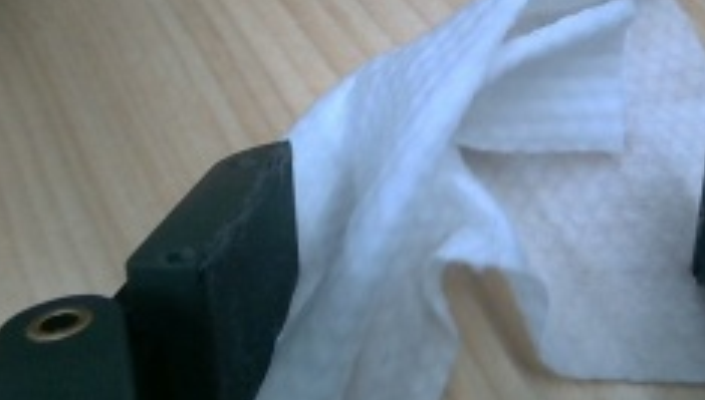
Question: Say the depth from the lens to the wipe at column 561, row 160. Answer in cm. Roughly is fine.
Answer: About 10 cm.

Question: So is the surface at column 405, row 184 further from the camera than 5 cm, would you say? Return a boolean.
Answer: True

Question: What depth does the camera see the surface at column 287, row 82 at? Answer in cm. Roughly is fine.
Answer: About 13 cm.

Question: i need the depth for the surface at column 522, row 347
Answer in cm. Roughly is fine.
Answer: About 10 cm.

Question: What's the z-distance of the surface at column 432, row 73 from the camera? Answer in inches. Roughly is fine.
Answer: About 4 in.

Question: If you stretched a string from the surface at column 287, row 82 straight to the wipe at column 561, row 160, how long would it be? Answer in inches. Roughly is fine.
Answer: About 2 in.

